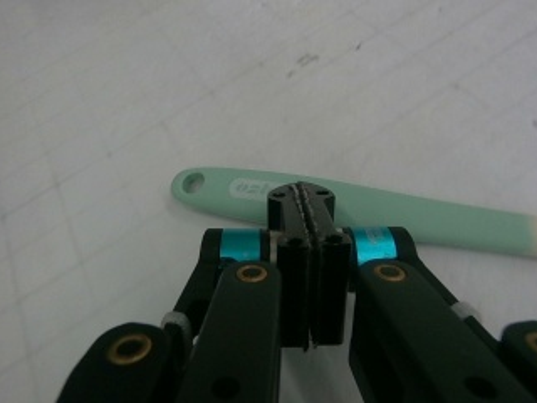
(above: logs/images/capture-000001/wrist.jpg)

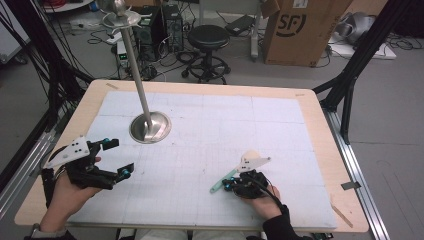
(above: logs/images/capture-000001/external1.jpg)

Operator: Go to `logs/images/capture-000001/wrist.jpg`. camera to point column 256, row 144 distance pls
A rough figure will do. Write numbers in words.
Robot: one hundred thirty millimetres
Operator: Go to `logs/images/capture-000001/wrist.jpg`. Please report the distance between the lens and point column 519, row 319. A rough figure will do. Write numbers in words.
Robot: eighty-nine millimetres
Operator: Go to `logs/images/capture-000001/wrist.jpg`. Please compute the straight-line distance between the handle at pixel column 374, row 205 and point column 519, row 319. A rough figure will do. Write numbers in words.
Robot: forty-three millimetres
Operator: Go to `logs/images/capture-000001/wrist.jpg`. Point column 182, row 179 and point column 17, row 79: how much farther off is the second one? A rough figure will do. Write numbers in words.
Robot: fifty-seven millimetres
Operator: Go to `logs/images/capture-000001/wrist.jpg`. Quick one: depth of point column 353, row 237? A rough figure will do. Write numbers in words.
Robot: seventy-six millimetres
